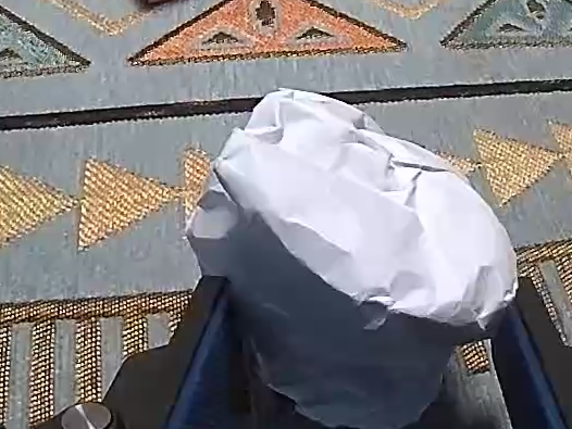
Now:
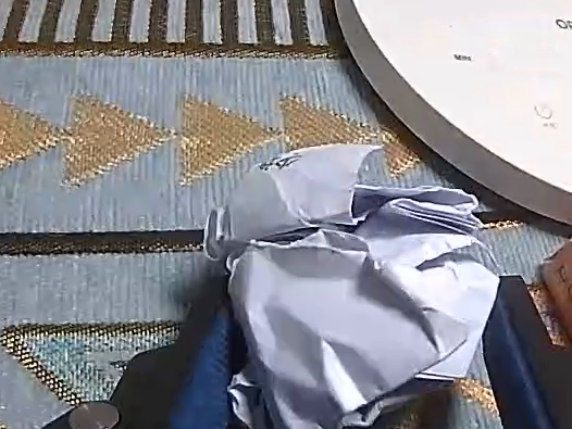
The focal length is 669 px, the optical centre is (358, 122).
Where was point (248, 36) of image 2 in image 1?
out of view
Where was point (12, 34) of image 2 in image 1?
out of view
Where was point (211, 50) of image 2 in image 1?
out of view
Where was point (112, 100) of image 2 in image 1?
out of view
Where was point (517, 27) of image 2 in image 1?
out of view
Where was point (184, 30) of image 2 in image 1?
out of view
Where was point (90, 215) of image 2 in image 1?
out of view
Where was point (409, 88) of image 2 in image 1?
out of view
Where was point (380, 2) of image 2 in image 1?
out of view
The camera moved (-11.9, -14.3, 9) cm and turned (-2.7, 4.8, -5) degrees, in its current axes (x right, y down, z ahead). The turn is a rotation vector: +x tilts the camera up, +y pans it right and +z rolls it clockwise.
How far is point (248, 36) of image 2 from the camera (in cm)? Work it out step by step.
In image 1: out of view, so can't triangulate
Depth: about 19.0 cm
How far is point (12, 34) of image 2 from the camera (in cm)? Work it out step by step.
In image 1: out of view, so can't triangulate
Depth: about 16.7 cm
